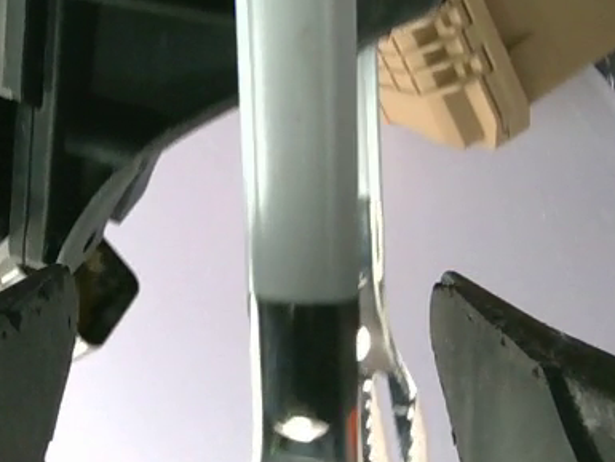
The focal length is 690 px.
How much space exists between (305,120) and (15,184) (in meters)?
0.08

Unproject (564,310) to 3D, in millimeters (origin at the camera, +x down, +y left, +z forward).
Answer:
(77, -250, 696)

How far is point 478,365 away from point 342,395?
2.8cm

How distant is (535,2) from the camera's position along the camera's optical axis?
0.54 metres

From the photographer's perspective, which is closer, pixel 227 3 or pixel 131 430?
pixel 227 3

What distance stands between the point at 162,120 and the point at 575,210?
0.64 meters

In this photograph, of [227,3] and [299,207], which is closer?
[299,207]

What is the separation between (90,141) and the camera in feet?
0.53

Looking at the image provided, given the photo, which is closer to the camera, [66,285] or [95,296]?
[66,285]

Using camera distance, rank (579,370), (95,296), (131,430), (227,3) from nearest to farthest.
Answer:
(579,370) < (227,3) < (95,296) < (131,430)

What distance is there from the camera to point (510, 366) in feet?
0.35

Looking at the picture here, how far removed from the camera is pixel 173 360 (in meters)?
0.73

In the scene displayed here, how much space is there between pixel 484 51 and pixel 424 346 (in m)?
0.31

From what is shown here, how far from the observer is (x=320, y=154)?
0.406 feet

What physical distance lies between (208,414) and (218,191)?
0.783ft

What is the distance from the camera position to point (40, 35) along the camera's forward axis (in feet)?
0.47

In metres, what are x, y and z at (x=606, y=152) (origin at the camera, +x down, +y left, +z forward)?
(-0.082, -0.307, 0.729)

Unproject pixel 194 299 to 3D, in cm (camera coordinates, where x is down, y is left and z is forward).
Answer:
(7.4, 12.3, 74.5)

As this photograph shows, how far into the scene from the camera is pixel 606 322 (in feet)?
2.26

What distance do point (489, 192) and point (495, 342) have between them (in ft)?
2.12

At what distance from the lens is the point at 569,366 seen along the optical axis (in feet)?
0.30

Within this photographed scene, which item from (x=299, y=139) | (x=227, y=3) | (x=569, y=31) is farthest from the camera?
(x=569, y=31)

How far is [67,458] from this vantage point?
0.72 metres
